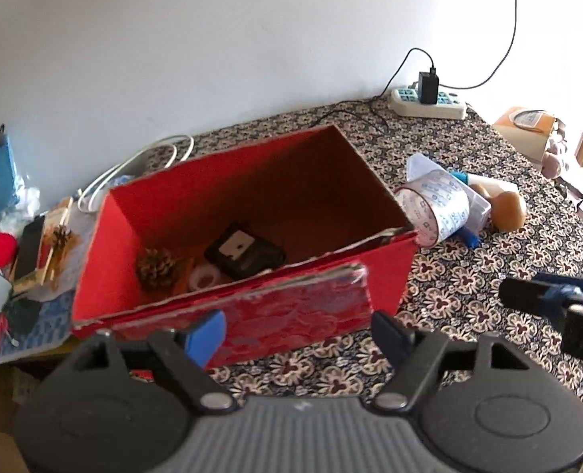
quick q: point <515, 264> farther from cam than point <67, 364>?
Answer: Yes
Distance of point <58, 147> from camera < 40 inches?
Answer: Yes
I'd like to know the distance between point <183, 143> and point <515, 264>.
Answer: Roughly 26.4 inches
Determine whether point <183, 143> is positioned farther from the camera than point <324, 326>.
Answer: Yes
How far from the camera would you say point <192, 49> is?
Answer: Roughly 20.1 inches
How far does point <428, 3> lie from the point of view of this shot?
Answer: Roughly 18.9 inches
